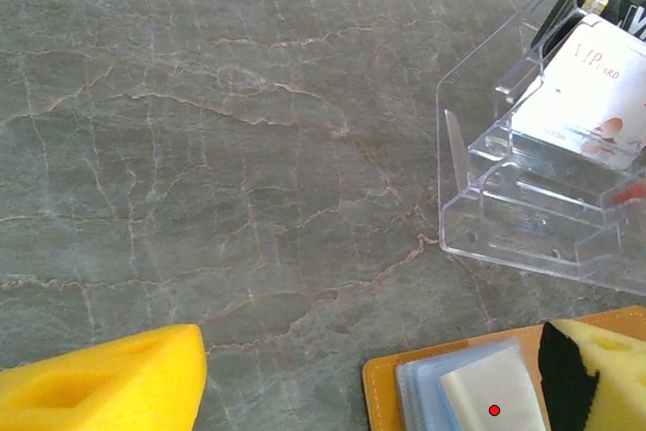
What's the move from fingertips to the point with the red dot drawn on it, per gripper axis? Right 53 mm, down 101 mm, forward 63 mm
